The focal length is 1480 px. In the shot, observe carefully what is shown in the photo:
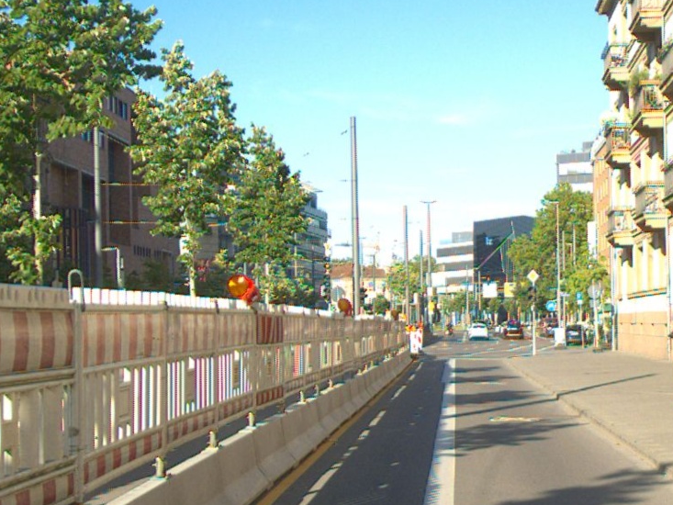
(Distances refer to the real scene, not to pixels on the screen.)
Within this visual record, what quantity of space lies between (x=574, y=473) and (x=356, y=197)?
50.3m

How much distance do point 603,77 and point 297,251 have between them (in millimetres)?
28095

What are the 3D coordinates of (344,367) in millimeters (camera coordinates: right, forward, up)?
(147, 24339, -1791)

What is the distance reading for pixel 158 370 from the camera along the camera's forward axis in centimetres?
921

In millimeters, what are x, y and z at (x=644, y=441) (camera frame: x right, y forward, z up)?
(3569, 16960, -2090)

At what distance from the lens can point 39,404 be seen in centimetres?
661

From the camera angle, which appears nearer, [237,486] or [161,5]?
[237,486]

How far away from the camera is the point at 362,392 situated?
26.7 metres

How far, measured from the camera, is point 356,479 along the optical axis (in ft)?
44.4

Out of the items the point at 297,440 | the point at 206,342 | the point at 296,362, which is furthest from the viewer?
the point at 296,362

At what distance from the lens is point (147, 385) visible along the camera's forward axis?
889cm

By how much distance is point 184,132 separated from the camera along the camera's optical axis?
1075 inches

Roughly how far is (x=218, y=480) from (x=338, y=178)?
53.7m

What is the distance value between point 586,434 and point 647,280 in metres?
36.5

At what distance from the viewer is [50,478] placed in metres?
6.79

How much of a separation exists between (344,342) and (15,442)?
1826cm

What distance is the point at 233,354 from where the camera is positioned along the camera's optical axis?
12458 mm

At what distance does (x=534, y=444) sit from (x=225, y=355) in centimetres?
637

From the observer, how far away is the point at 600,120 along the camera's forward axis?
60528 millimetres

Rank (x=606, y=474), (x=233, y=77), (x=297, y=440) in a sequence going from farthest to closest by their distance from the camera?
(x=233, y=77), (x=297, y=440), (x=606, y=474)

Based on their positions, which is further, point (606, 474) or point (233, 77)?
point (233, 77)

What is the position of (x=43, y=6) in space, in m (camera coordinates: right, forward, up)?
(-3.24, 17.12, 2.60)
